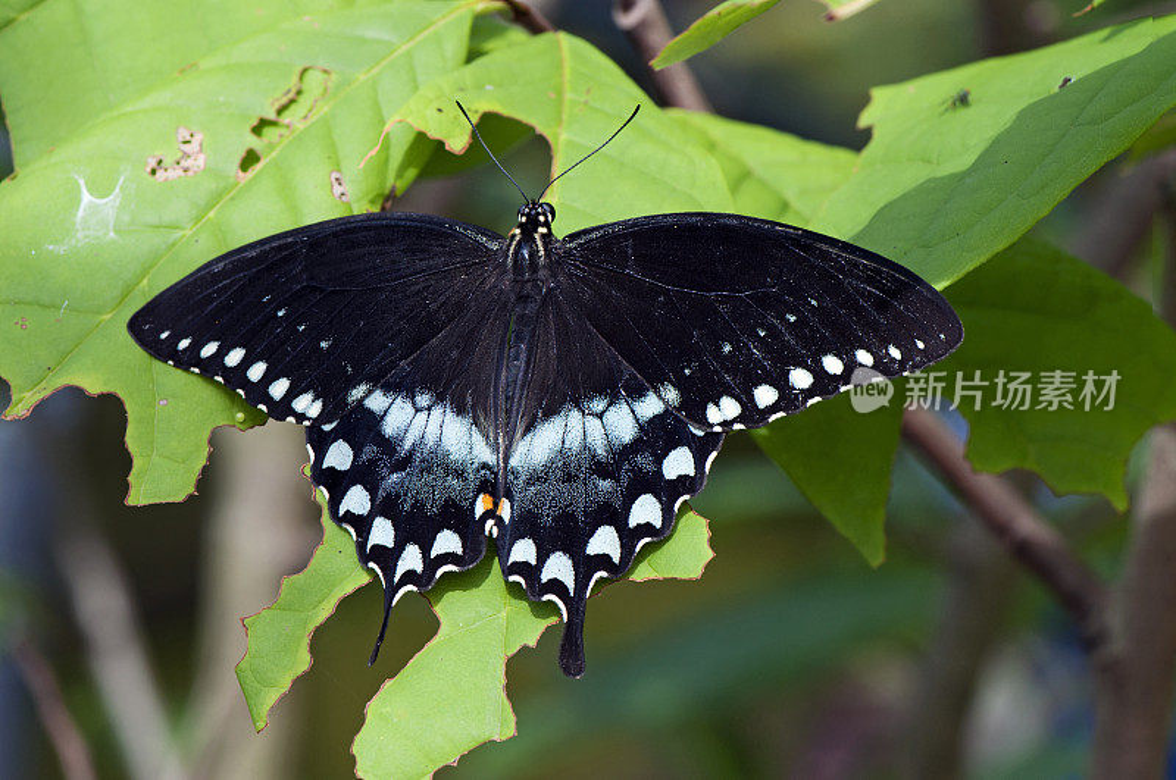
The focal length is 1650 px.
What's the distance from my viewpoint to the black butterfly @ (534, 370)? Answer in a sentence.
Its depth is about 19.7 cm.
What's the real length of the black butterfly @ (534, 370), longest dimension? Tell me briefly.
Probably 9.2 cm.
